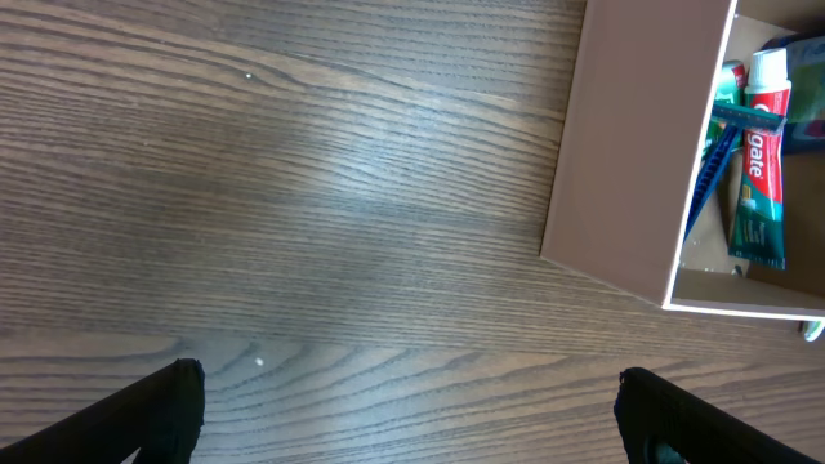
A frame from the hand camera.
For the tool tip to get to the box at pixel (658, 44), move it 4.6 inches right, 2.6 inches up and 5.8 inches forward.
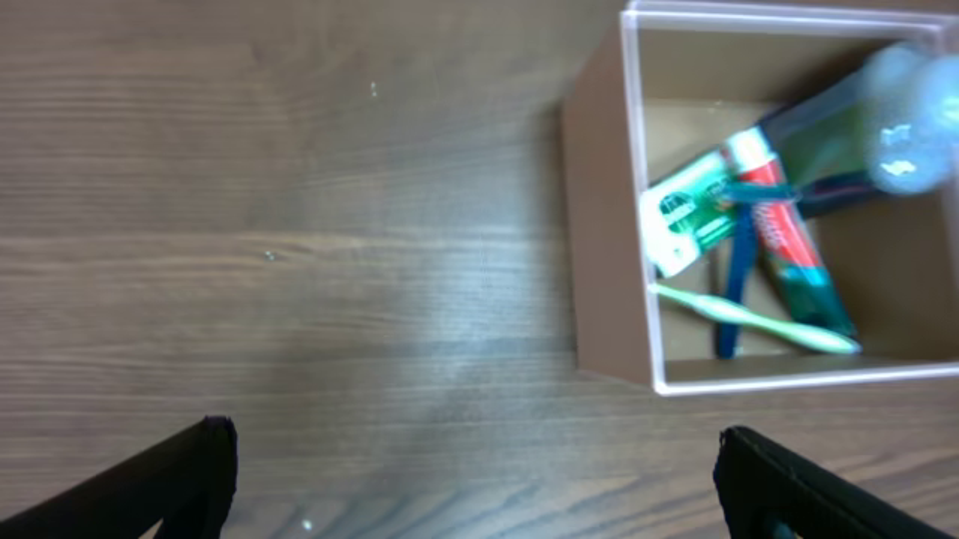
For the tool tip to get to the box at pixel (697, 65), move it 5.1 inches right, 2.2 inches up and 9.5 inches forward.
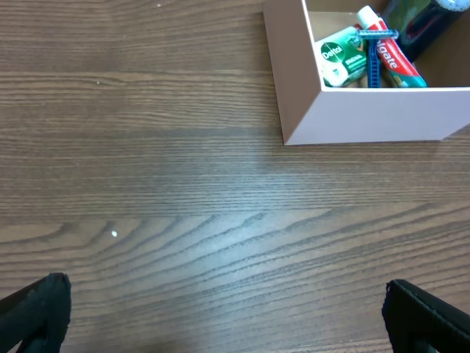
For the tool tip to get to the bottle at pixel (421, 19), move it 7.6 inches right, 3.0 inches up and 11.3 inches forward.
